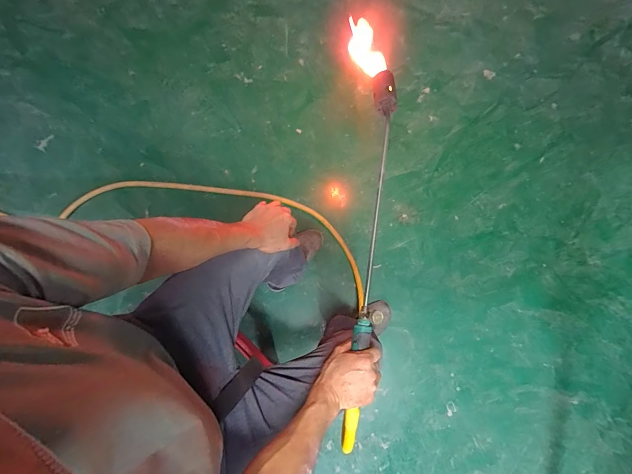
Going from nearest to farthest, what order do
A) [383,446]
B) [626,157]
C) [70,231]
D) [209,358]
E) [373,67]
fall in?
1. [70,231]
2. [209,358]
3. [373,67]
4. [383,446]
5. [626,157]

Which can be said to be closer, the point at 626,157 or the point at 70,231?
the point at 70,231

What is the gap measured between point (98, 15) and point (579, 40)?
197.1cm

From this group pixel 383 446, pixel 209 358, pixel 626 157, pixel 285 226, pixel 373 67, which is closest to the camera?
pixel 209 358

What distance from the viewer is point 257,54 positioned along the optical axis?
4.365ft

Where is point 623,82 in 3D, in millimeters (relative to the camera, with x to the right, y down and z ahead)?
(1230, -615, 1312)

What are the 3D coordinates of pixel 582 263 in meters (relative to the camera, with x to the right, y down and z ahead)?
(0.921, 0.091, 1.135)

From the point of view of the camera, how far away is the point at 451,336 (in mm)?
1076

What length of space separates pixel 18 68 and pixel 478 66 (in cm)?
183.7

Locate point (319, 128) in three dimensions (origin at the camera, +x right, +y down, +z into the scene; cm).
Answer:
(1.5, -41.6, 126.1)

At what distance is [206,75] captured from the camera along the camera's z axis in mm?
1294

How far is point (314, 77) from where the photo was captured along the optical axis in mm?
1313

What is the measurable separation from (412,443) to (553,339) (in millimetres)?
575

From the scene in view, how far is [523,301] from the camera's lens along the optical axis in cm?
110.8

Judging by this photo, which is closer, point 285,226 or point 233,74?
point 285,226

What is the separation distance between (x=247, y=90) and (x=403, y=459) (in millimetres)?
1389

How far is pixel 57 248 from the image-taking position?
29.0cm

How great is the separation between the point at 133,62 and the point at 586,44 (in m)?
1.846

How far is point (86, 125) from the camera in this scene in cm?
125.9

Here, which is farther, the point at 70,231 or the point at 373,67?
the point at 373,67

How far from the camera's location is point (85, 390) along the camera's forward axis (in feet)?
0.853

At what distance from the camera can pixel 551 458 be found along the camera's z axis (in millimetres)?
989

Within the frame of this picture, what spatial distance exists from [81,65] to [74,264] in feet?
4.594
